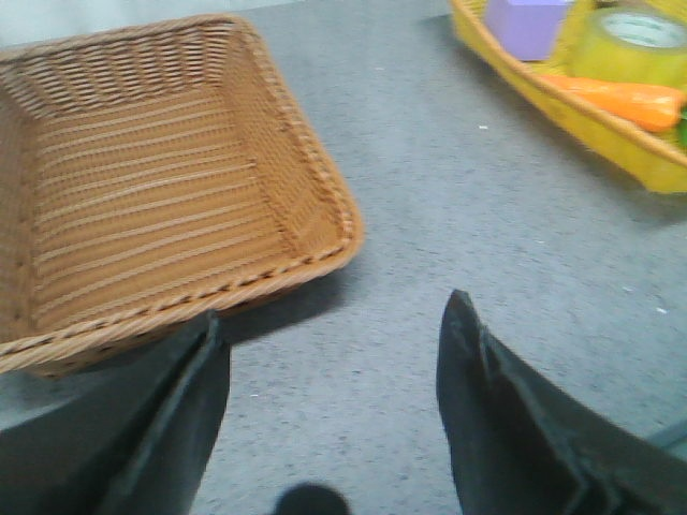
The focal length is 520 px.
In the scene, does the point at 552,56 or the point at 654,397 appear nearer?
the point at 654,397

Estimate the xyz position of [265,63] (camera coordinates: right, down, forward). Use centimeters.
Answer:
(-6.7, -14.5, 45.1)

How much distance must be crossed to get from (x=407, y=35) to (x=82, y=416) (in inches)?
24.62

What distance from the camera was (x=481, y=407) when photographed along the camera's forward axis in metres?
0.095

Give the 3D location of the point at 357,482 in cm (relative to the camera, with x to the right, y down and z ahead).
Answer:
(0.7, 13.3, 28.4)

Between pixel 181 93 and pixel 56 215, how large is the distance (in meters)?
0.177

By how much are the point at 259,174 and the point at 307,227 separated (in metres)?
0.086

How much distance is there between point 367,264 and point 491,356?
11.51 inches

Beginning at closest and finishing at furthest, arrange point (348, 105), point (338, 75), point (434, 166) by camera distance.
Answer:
point (434, 166), point (348, 105), point (338, 75)

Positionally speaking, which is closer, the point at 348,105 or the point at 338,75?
the point at 348,105

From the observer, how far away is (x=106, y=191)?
1.383 ft

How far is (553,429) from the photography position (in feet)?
0.238

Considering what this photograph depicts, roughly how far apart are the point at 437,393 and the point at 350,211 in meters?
0.217

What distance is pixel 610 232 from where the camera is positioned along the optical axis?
40.9 centimetres

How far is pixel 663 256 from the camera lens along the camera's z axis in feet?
1.286

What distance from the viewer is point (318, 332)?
34.7cm

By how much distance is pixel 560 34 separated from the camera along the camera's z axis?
60.8cm

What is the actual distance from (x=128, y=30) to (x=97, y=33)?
27 millimetres

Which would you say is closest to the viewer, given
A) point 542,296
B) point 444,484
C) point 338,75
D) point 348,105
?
point 444,484

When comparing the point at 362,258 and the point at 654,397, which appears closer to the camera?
the point at 654,397

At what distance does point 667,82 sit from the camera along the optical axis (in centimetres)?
50.0

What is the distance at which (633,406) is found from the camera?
1.027 ft

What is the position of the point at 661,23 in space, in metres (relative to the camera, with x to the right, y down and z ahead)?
(0.321, -0.213, 0.536)
